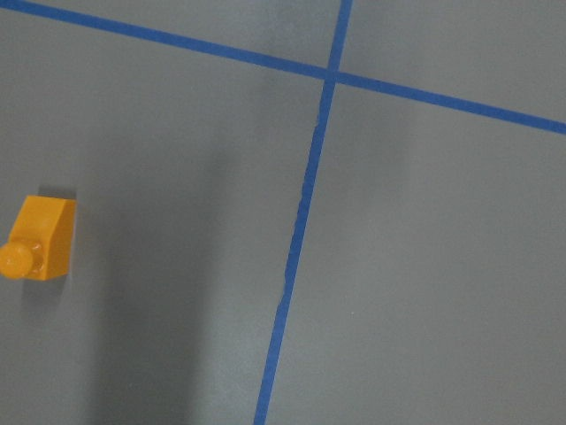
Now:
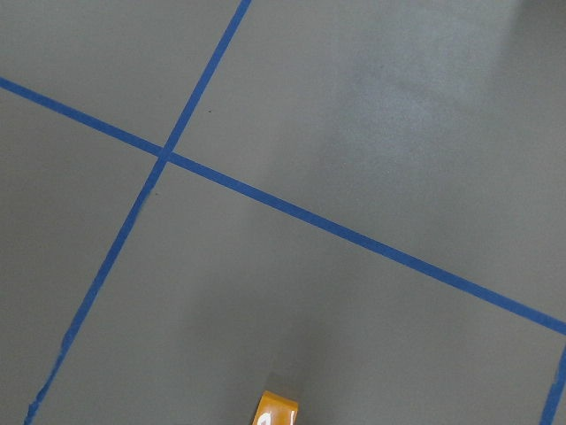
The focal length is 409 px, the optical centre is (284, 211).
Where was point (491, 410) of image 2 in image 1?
[262, 164]
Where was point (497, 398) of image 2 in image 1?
[266, 152]
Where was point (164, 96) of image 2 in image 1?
out of view
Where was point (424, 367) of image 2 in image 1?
[193, 138]
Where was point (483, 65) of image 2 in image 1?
out of view
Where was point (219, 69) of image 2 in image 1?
out of view
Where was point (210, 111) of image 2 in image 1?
out of view
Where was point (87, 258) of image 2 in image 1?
out of view
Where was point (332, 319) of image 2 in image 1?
[92, 112]
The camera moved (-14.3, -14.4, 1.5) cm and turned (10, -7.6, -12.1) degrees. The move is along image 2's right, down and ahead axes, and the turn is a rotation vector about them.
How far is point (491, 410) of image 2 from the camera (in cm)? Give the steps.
Same point in image 1: (262, 164)
Lens distortion: small
Corrected for the turn = (262, 164) rotated by (-10, 7.6, 12.1) degrees = (319, 237)
Parallax in y = 237 - 410 = -173 px
Pixels from centre = 237 - 211 = 26 px
Depth = (focal length * move down - pixels from centre * move ahead) / parallax = (409 * (-14.4) - 26 * 1.5) / (-173) = (-5889.6 - 39) / (-173) = -5928.6 / (-173) = 34.3 cm
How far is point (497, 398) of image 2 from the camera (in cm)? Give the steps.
Same point in image 1: (266, 152)
Lens distortion: small
Corrected for the turn = (266, 152) rotated by (-10, 7.6, 12.1) degrees = (325, 227)
Parallax in x = 325 - 497 = -172 px
Pixels from centre = 325 - 284 = 41 px
Depth = (focal length * move right - pixels from centre * move ahead) / parallax = (409 * (-14.3) - 41 * 1.5) / (-172) = (-5848.7 - 61.5) / (-172) = -5910.2 / (-172) = 34.4 cm
